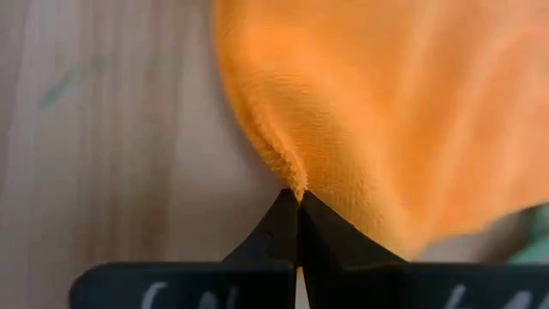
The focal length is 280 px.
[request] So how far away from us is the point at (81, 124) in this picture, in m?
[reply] 0.094
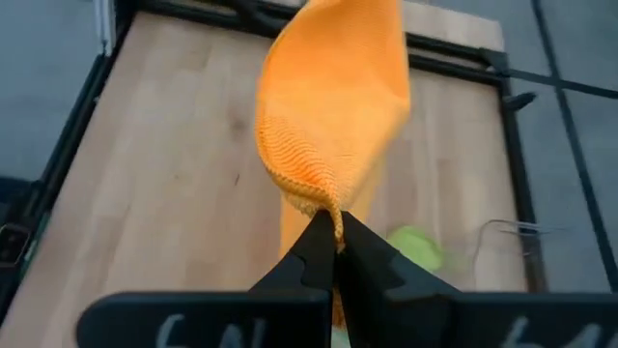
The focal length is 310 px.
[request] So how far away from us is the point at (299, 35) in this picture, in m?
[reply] 0.147
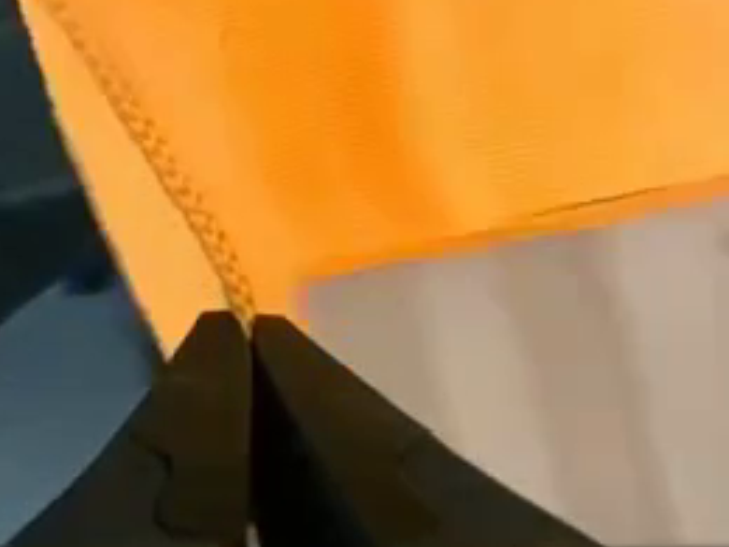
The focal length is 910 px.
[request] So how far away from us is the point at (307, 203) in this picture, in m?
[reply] 0.242
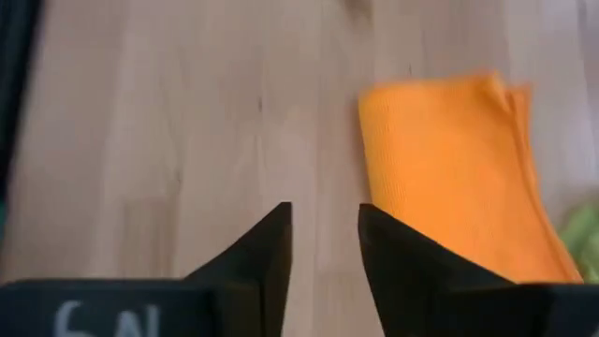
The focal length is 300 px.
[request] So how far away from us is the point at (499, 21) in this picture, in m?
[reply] 0.296
